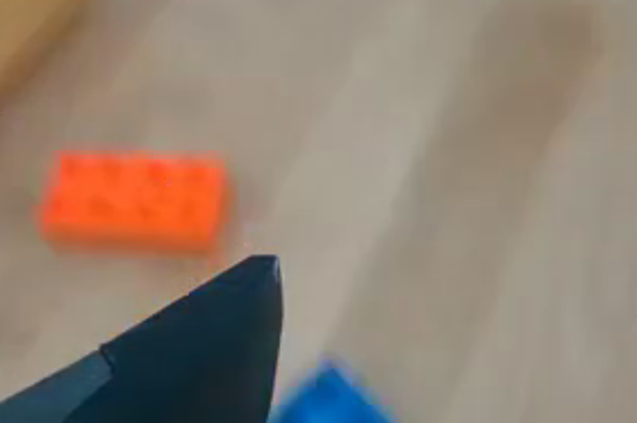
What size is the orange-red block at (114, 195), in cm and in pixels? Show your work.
Real size ≈ 6.6 cm
Edge pixels: (48, 190), (223, 205)
Apparent size = √((223 - 48)² + (205 - 190)²) = 176 px
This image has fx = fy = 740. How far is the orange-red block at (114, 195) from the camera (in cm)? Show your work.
Distance = focal length · real size / apparent size = 740 · 6.6 / 176 = 27.8 cm
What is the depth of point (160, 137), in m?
0.303
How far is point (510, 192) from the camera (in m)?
0.288
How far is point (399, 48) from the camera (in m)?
0.326
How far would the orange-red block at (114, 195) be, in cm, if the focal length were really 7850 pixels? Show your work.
Distance = focal length · real size / apparent size = 7850 · 6.6 / 176 = 294.4 cm
